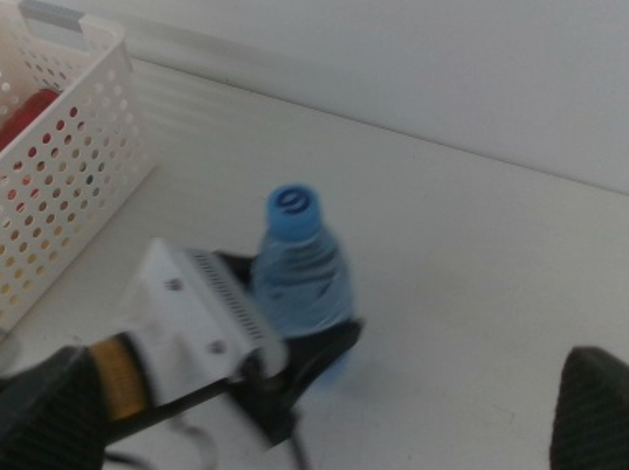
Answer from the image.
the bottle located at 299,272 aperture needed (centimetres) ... 6
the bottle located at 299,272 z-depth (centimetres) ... 45
